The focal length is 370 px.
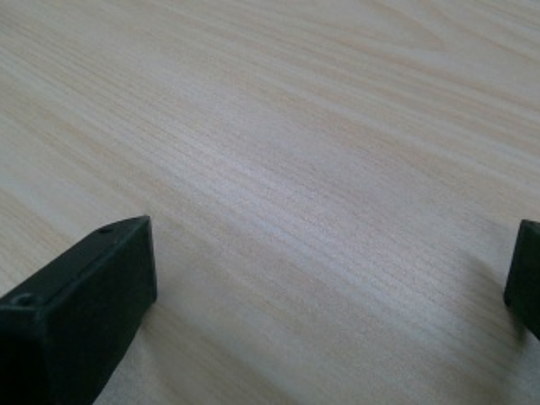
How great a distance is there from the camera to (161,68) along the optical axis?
139 mm

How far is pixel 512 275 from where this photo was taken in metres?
0.084

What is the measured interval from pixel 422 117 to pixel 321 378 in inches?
3.54

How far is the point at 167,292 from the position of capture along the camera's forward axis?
0.337 ft

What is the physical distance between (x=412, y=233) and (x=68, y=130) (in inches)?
4.64

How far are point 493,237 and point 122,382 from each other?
0.109 meters

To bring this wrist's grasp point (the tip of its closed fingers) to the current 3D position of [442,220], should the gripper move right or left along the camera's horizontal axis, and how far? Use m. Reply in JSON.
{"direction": "right", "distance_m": 0.036}

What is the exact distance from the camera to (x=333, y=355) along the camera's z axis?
0.093 metres

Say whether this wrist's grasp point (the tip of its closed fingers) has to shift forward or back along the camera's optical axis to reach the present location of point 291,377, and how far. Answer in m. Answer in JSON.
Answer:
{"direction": "back", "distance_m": 0.020}

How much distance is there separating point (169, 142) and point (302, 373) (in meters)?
0.082

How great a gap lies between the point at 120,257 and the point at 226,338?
0.040 metres

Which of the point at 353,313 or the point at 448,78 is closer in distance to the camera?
the point at 353,313

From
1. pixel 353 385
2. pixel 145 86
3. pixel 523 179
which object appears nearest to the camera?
pixel 353 385

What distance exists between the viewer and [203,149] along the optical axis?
0.123m

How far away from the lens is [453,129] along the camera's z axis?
121 millimetres

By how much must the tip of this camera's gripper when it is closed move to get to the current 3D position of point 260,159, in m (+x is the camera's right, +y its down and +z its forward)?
(-0.019, -0.020, 0.008)

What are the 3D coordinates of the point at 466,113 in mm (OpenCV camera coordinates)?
(69, -31, 123)

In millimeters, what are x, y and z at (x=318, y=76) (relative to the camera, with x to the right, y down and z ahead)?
(18, -46, 134)

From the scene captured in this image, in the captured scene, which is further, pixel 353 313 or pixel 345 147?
pixel 345 147

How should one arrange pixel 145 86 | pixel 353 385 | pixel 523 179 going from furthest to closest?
pixel 145 86 → pixel 523 179 → pixel 353 385

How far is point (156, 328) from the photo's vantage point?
0.099m

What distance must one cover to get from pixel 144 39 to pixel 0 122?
2.31 inches

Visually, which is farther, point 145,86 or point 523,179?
point 145,86

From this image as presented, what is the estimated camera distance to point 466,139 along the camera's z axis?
0.119 metres

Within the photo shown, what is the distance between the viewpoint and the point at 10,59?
0.145 meters

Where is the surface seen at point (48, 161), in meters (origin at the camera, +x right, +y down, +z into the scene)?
(-0.072, -0.014, 0.124)

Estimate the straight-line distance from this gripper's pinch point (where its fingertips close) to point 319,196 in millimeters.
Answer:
8
